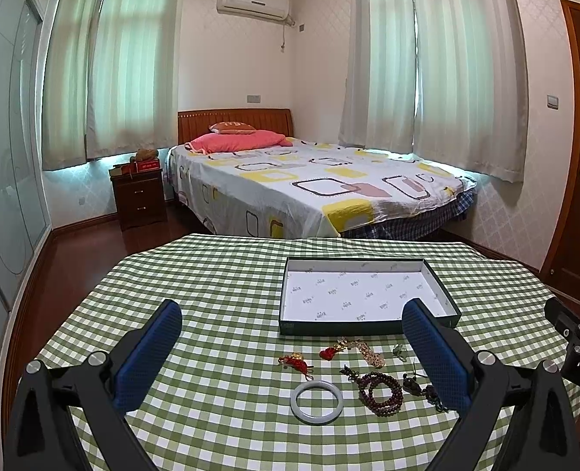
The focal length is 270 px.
**Question:** please estimate depth for the bed at [314, 182]
Report lengths in m. Return JSON.
**Answer:** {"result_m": 1.1}

**Question:** Where along the depth axis is the dark nightstand at [140, 195], counting from the camera in m? Return JSON.
**Answer:** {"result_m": 2.0}

**Question:** Find the distance between the point at [310, 165] and the camera. Report lengths in m. Return JSON.
**Answer:** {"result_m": 1.5}

